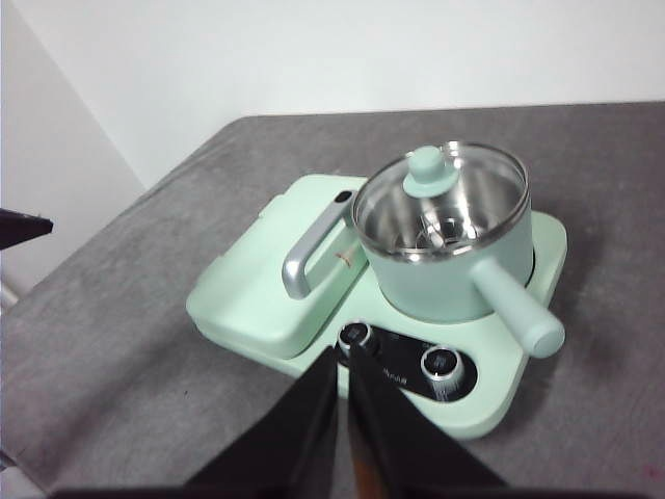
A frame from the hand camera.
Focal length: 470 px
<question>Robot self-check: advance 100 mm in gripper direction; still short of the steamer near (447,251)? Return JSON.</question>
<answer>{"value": true}</answer>
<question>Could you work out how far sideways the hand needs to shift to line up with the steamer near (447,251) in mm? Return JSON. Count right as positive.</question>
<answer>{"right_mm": 84}</answer>
